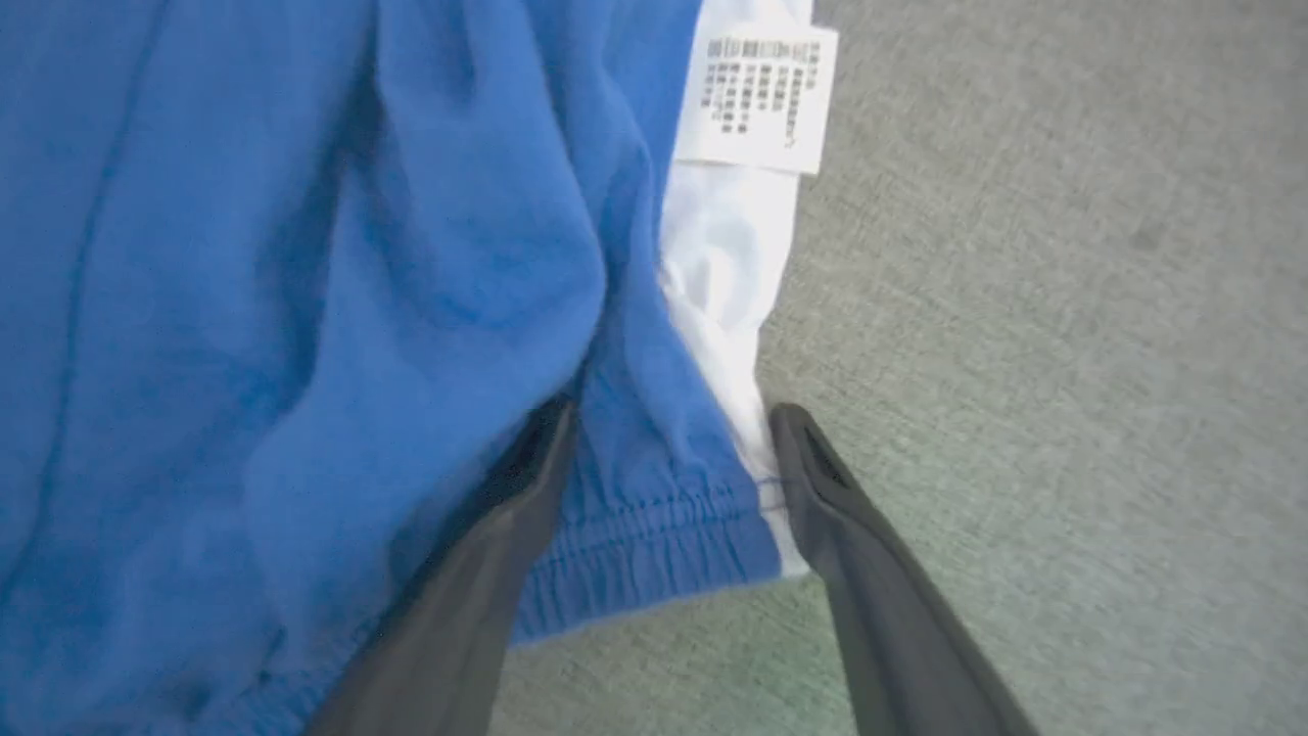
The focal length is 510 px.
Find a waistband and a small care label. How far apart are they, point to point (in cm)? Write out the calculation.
Waistband: pixel (655, 542), depth ≈ 9.7 cm
Small care label: pixel (761, 98), depth ≈ 10.1 cm
Difference in the image plane ≈ 9.0 cm
Depth difference = 10.1 − 9.7 = 0.4 cm
Distance = √(difference in the image plane² + depth difference²) = √(9.0² + 0.4²) = 9.0 cm
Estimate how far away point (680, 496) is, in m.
0.097
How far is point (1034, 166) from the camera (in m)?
0.104
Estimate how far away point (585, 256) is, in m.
0.089
